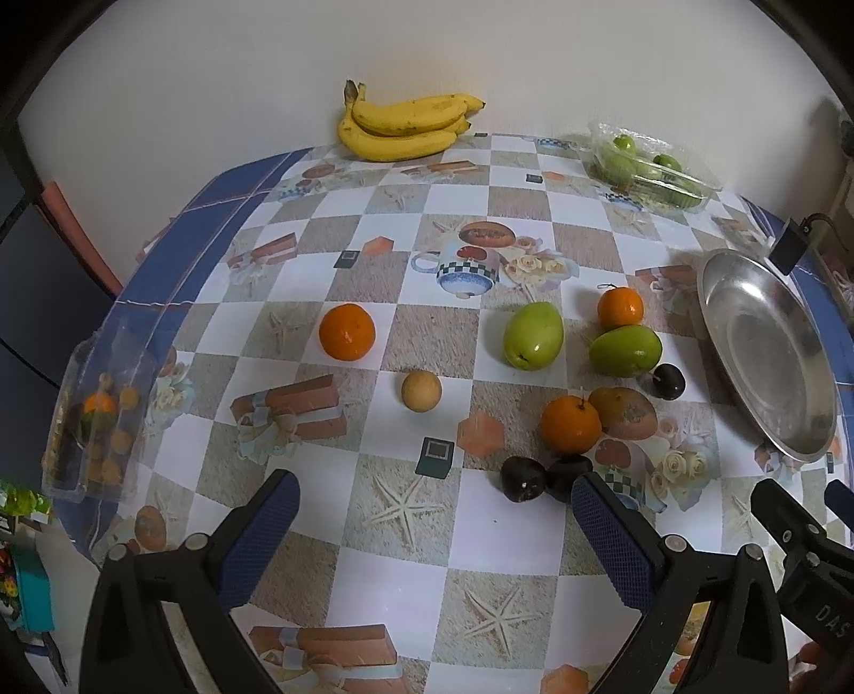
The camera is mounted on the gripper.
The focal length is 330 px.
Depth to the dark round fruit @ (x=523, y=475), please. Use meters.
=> I'd estimate 0.168 meters.
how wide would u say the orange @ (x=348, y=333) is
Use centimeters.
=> About 3.9 centimeters, judging by the image.
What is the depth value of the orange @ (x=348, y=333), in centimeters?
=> It's roughly 21.2 centimeters from the lens.
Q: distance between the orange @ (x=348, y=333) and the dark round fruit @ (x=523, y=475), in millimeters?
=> It's about 140 millimeters.
